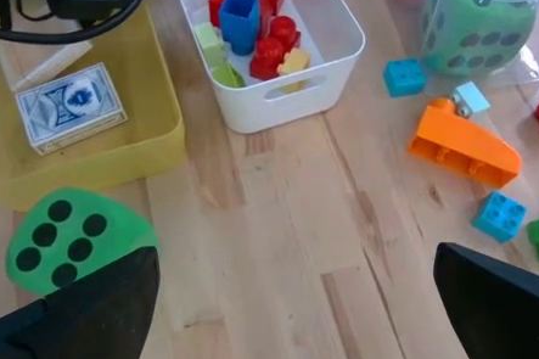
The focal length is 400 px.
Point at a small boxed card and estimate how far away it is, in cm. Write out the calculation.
Position in the image: (69, 108)
Endpoints: (24, 126), (116, 92)
Apparent size = √((116 - 24)² + (126 - 92)²) = 98 px
Physical size ≈ 9.1 cm
Depth = focal length · physical size / apparent size = 400 · 9.1 / 98 = 37.1 cm
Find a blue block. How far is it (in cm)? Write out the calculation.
Position in the image: (497, 220)
Endpoints: (482, 206), (518, 228)
Apparent size = √((518 - 482)² + (228 - 206)²) = 42 px
Physical size ≈ 3.4 cm
Depth = focal length · physical size / apparent size = 400 · 3.4 / 42 = 32.4 cm
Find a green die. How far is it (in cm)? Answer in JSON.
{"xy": [80, 231], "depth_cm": 27.4}
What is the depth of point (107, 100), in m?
0.387
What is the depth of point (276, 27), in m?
0.398
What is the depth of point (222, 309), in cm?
33.1
